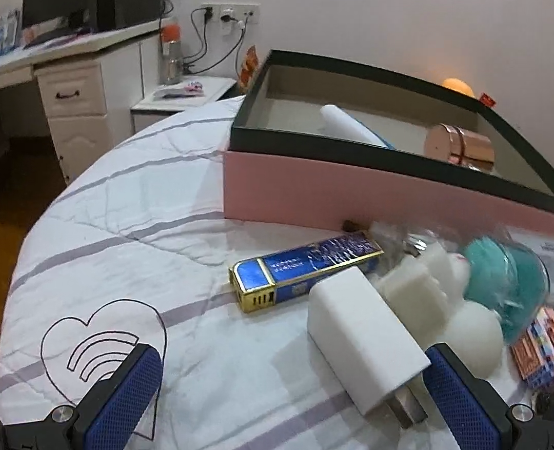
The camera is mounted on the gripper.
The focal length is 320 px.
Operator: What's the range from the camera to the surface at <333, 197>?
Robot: 17.5 cm.
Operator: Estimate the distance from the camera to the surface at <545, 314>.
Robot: 13.0 cm.
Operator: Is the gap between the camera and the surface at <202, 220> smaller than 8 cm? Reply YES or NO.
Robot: NO.
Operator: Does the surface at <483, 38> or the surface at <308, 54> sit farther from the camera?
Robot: The surface at <483, 38>.
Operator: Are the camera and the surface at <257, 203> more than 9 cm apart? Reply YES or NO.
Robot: YES.
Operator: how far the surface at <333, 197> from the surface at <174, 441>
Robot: 14.4 cm.
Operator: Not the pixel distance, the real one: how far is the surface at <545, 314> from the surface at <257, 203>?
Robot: 18.6 cm.
